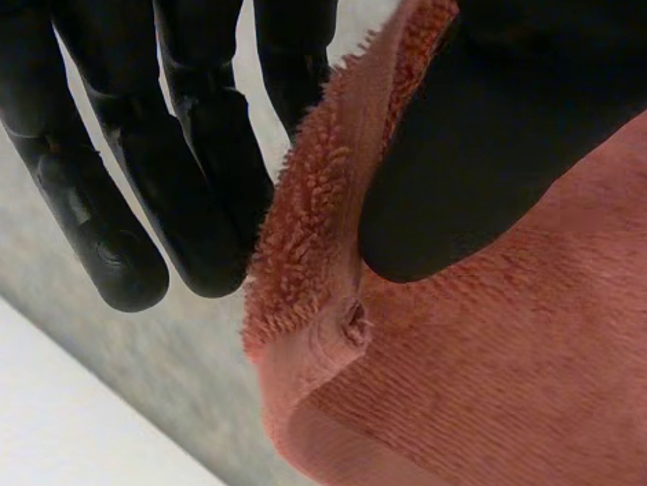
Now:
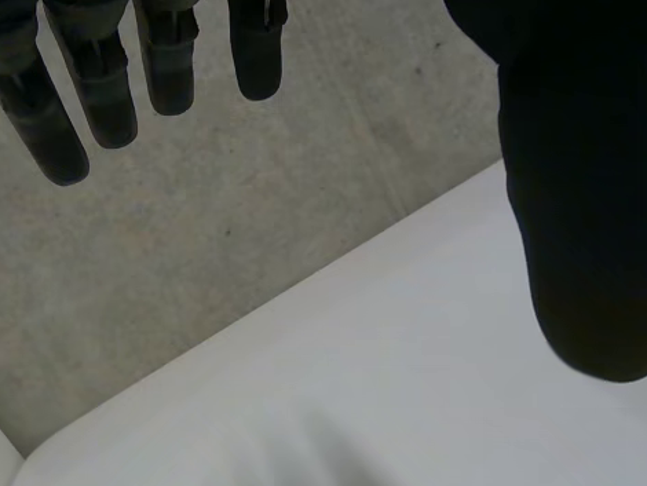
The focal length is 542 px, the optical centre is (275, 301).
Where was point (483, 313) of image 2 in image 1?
out of view
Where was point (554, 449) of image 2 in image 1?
out of view
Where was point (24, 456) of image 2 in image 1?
out of view
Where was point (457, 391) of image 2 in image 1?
out of view
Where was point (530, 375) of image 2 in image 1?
out of view
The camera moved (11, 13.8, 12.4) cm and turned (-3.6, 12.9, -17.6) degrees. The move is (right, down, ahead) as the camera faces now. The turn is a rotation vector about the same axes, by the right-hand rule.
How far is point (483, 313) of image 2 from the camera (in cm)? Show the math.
Match in image 1: out of view, so can't triangulate
Depth by eye ≈ 36.2 cm
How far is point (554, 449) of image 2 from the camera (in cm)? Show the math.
Match in image 1: out of view, so can't triangulate
Depth by eye ≈ 22.7 cm
